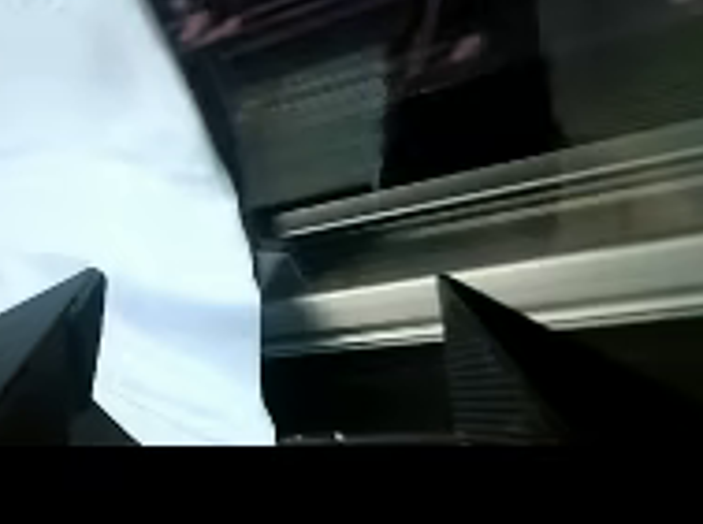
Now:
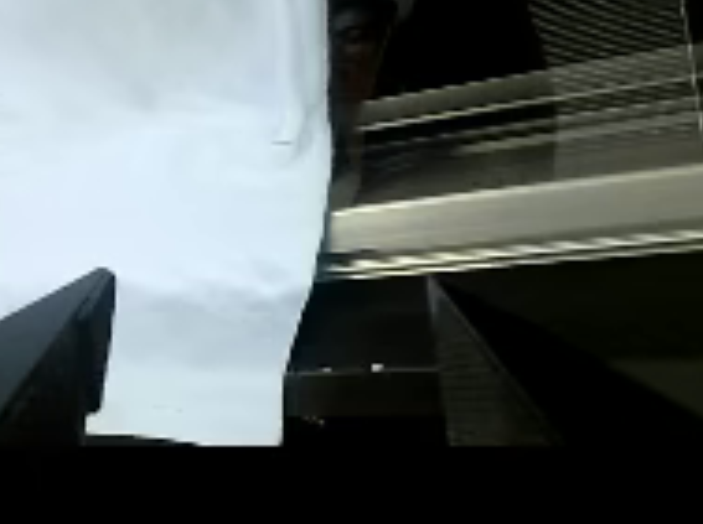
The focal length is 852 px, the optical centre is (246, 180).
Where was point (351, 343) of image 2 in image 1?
[320, 406]
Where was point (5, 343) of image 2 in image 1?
on the gripper
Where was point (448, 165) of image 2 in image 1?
[362, 255]
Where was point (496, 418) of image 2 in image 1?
on the gripper
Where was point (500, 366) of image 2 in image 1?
on the gripper
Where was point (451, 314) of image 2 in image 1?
on the gripper
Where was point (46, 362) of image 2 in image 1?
on the gripper
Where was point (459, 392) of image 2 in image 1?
on the gripper
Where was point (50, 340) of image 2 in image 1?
on the gripper
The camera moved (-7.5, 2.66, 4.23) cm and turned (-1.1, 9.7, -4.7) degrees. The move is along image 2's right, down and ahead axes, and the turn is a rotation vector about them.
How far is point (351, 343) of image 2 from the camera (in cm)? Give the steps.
Same point in image 1: (320, 406)
Lens distortion: small
Corrected for the turn = (320, 406) rotated by (1.1, -9.7, 4.7) degrees = (157, 388)
Disparity in x = 157 − 351 = -194 px
Pixels from centre = 157 − 246 = -89 px
Depth = (focal length × move right − pixels from centre × move ahead) ÷ disparity = (852 × (-7.5) − (-89) × 4.23) ÷ (-194) = (-6390 − (-376.47)) ÷ (-194) = -6013.53 ÷ (-194) = 31.0 cm
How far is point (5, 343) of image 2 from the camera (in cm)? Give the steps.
Same point in image 1: it moves with the camera, so can't triangulate
Depth by eye ≈ 12.7 cm
